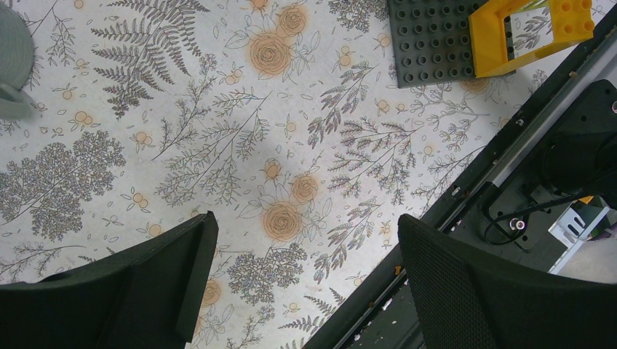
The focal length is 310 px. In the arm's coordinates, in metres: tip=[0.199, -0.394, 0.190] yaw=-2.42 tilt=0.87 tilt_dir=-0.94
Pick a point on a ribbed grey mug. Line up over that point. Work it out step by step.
Ribbed grey mug: at (16, 40)
Where the gripper would land: (289, 194)
Error right in the picture ≈ -0.260 m
Error up in the picture ≈ 0.147 m
Picture right, in the arm's axes = (cos(yaw), sin(yaw)) = (cos(-2.42), sin(-2.42)) = (-0.751, -0.661)
Picture up, in the arm's axes = (-sin(yaw), cos(yaw)) = (0.661, -0.751)
Move = error right * picture right + error up * picture up = -0.260 * (-0.751, -0.661) + 0.147 * (0.661, -0.751) = (0.292, 0.061) m
Target = tip + move = (0.199, -0.394) + (0.292, 0.061) = (0.491, -0.333) m
Distance to move = sqrt(0.292^2 + 0.061^2) = 0.298 m
Already lined up (within 0.02 m)? 0.298 >= 0.02, so no
